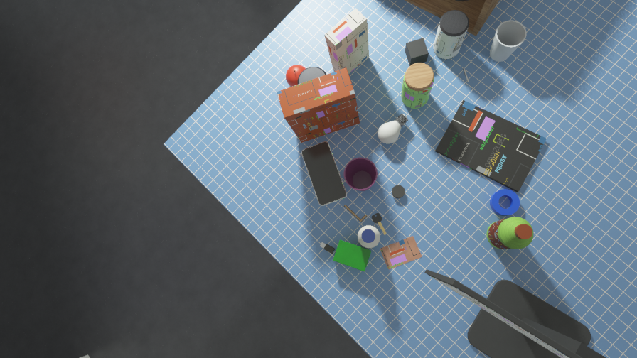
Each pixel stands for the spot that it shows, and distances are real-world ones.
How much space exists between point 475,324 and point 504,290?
102 mm

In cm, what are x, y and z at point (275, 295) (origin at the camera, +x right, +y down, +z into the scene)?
(-18.9, 51.1, 180.8)

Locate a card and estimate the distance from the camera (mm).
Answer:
(400,252), 990 mm

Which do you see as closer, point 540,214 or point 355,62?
point 540,214

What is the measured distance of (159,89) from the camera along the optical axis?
2.072m

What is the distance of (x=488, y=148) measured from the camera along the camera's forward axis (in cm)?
99.3

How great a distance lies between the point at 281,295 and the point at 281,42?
1111mm

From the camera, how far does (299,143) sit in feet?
3.528

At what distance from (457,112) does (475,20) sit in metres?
0.250

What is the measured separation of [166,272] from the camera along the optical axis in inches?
74.75

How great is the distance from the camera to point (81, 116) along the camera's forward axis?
211.0cm

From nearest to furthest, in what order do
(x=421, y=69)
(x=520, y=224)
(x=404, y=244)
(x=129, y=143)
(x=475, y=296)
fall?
(x=475, y=296) → (x=520, y=224) → (x=421, y=69) → (x=404, y=244) → (x=129, y=143)

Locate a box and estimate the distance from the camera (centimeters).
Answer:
(348, 42), 94.2 centimeters

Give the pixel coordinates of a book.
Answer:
[490,145]

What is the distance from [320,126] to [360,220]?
0.250 metres

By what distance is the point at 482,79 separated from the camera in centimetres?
103.5

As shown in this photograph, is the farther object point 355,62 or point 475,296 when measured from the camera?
point 355,62

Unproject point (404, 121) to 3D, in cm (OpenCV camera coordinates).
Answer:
(21.1, -14.1, 101.2)

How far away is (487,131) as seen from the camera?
3.283 ft

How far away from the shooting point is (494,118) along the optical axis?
1.004 m
